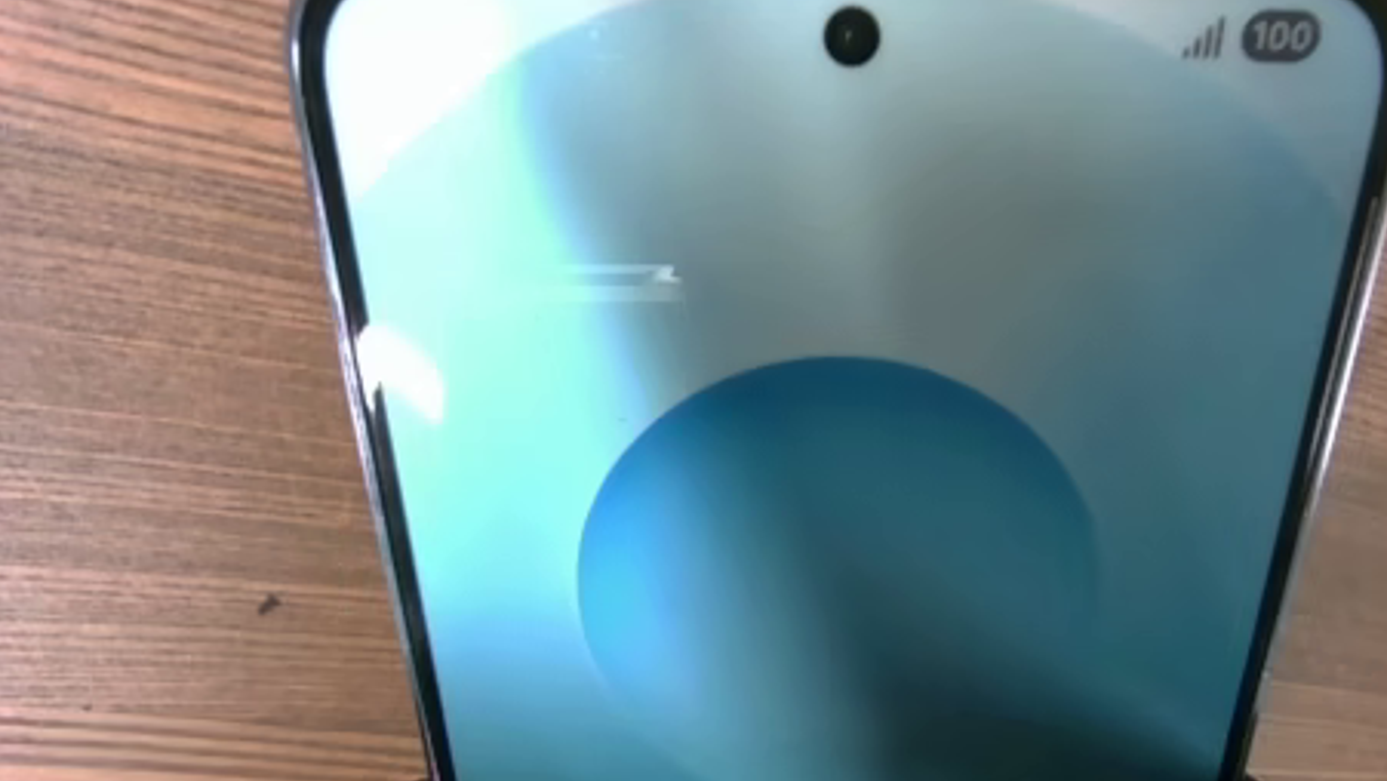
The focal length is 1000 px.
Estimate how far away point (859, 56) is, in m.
0.07
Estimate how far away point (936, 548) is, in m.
0.08
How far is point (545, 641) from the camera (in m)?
0.08
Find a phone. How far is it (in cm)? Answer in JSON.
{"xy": [853, 235], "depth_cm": 7.1}
